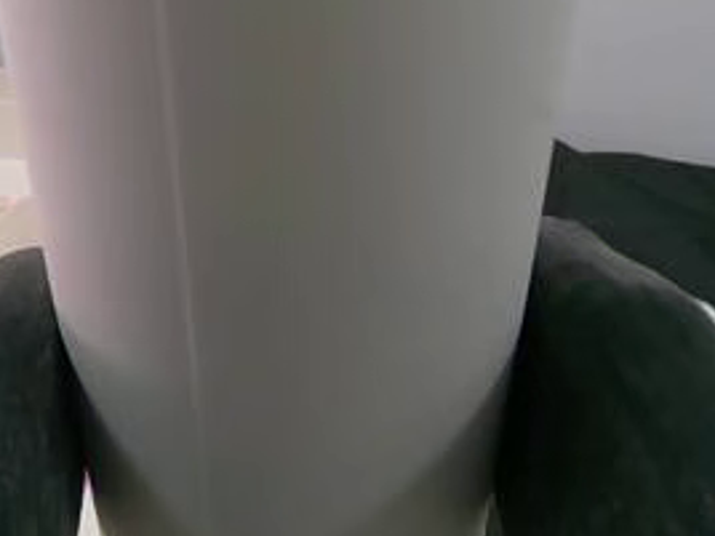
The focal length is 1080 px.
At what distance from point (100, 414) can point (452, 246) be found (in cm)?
2.7

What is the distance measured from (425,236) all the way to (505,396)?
0.021 meters

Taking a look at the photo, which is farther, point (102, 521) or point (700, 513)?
point (102, 521)

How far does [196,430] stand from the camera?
7.0 centimetres

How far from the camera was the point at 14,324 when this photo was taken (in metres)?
0.071

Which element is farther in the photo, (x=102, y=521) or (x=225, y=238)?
(x=102, y=521)

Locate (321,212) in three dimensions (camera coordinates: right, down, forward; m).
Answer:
(-0.002, -0.003, 0.061)

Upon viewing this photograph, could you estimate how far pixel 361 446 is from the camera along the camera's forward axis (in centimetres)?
7.2

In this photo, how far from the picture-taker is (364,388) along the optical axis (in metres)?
0.069

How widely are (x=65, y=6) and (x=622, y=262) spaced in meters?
0.045

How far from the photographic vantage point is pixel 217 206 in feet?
0.199

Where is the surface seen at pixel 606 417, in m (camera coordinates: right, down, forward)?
(0.015, 0.009, 0.070)

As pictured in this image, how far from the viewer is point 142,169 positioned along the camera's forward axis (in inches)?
2.38

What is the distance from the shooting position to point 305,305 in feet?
0.211

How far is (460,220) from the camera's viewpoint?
66 mm

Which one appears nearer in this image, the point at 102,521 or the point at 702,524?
the point at 702,524

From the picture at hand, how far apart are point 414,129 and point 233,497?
1.14 inches

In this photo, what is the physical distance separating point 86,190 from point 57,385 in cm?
1.5

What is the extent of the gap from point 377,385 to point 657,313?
1.9cm

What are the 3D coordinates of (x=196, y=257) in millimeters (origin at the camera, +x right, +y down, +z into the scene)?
(-10, -1, 63)

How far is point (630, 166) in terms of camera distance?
20.53 inches
